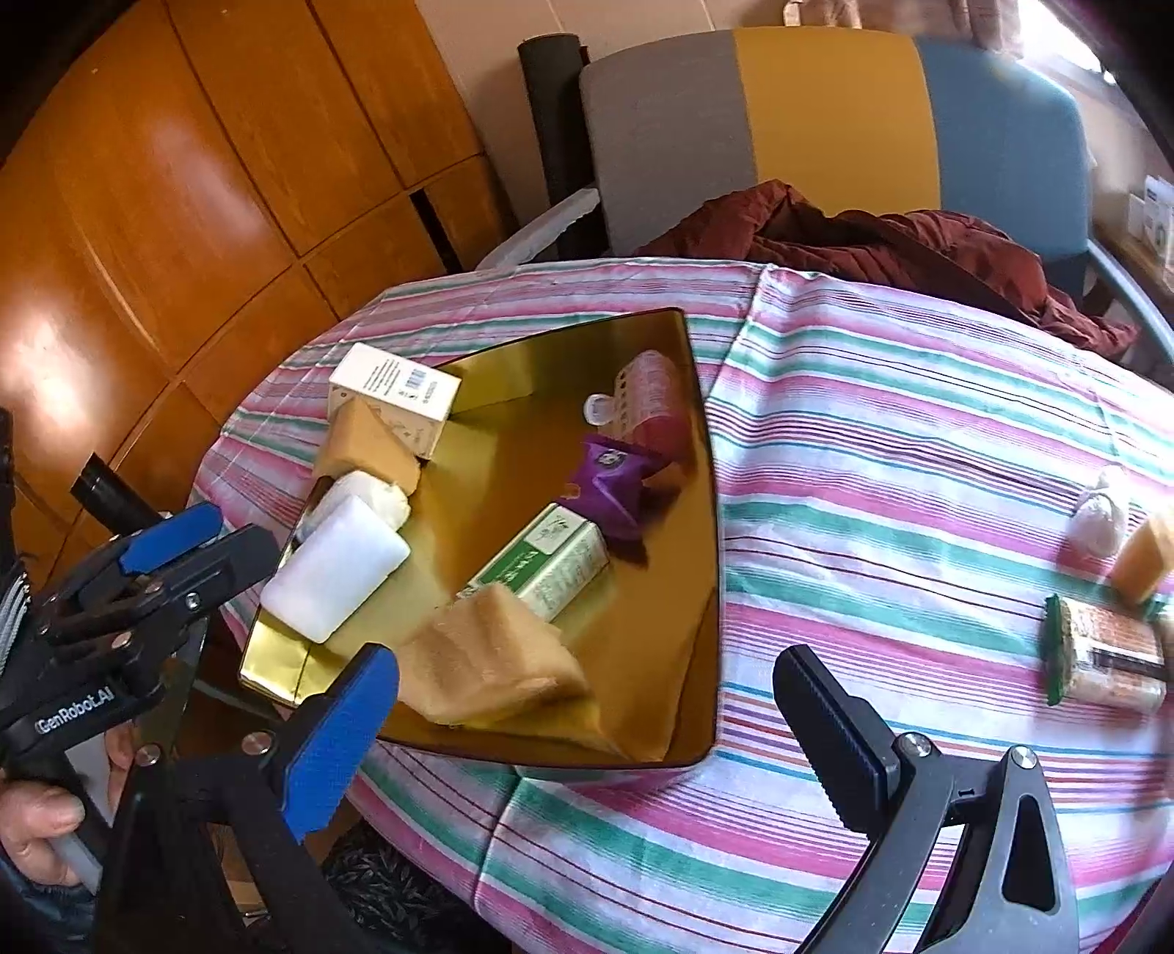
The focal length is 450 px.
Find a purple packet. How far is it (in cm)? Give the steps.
Location: (605, 492)
Edge pixels: (573, 475), (642, 499)
Apparent span = √((642 − 573)² + (499 − 475)²) = 73 px
Actual span ≈ 3.9 cm
Depth = focal length × actual span ÷ apparent span = 450 × 3.9 ÷ 73 = 24.0 cm
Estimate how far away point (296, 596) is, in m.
0.234
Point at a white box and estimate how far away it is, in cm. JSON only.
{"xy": [413, 395], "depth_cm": 31.4}
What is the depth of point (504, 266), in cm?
69.6
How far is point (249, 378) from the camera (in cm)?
73.2
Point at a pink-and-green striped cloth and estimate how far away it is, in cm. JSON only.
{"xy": [907, 452], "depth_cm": 22.0}
